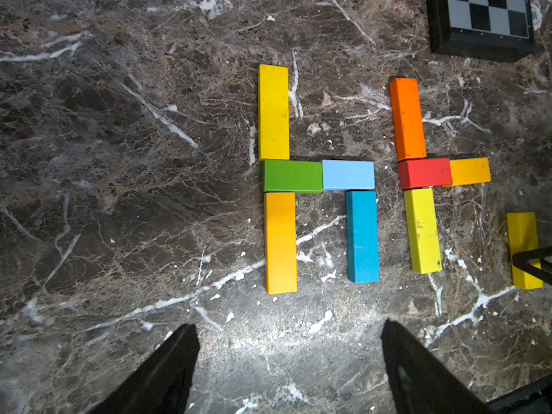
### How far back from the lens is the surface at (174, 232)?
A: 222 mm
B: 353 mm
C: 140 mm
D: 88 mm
A

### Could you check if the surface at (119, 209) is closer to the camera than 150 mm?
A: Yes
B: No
B

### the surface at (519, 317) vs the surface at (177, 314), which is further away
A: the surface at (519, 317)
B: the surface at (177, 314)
A

